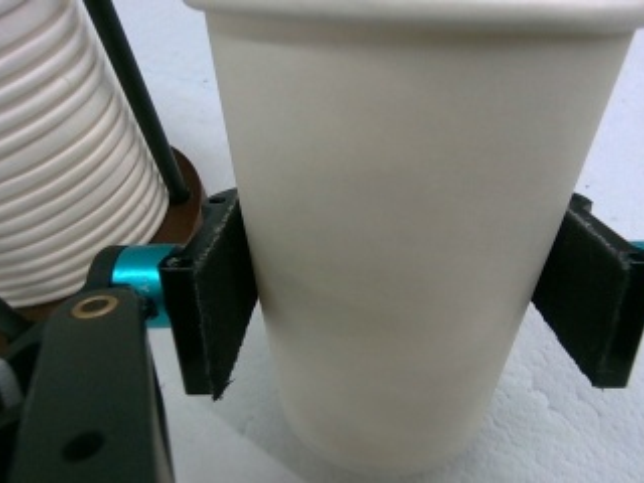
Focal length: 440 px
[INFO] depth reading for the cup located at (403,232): 5.6cm
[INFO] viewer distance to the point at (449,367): 7.5cm
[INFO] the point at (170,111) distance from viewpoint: 22.5cm
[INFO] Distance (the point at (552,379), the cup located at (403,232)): 9.3cm
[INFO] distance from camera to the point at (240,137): 6.3cm
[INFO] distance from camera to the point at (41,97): 11.0cm
